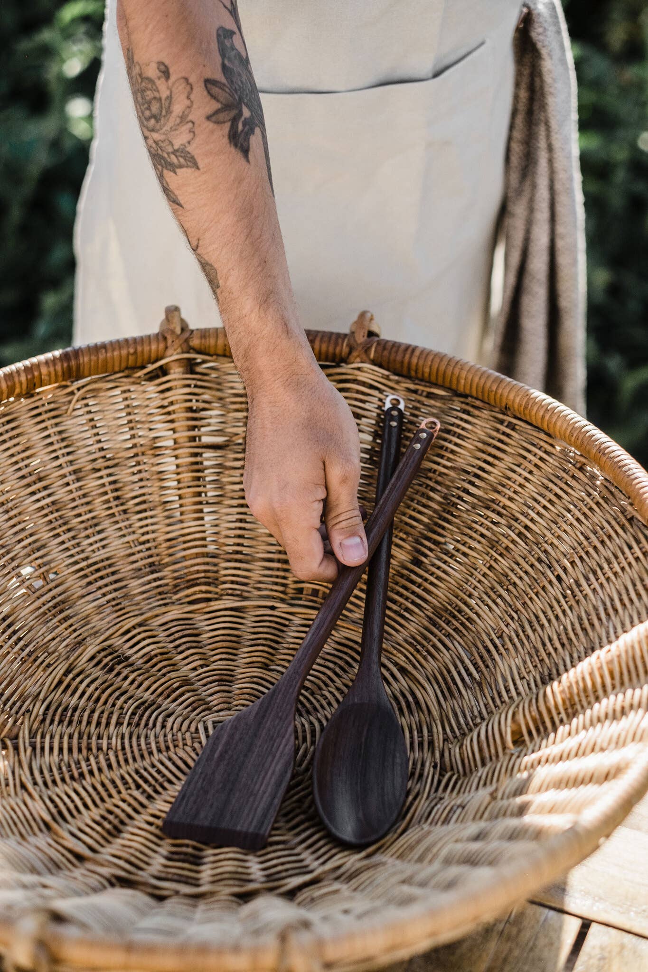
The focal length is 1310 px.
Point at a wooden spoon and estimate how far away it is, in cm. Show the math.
Pixel: (367, 707)
Edges: (352, 844), (390, 397)
Span in pixels = √((390 - 352)² + (844 - 397)²) = 449 px
Actual span ≈ 30.4 cm
Distance = focal length × actual span / span in pixels = 1310 × 30.4 / 449 = 88.7 cm
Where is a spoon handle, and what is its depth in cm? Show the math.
Pixel: (380, 565)
Edges: (371, 696), (394, 398)
Span in pixels = √((394 - 371)² + (696 - 398)²) = 299 px
Actual span ≈ 21.8 cm
Distance = focal length × actual span / span in pixels = 1310 × 21.8 / 299 = 95.5 cm
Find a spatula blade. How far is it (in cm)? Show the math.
Pixel: (238, 779)
Edges: (199, 841), (283, 705)
Span in pixels = √((283 - 199)² + (841 - 705)²) = 160 px
Actual span ≈ 10.4 cm
Distance = focal length × actual span / span in pixels = 1310 × 10.4 / 160 = 85.2 cm
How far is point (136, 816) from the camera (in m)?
0.871
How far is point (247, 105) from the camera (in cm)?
86.4
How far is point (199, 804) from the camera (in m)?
0.838
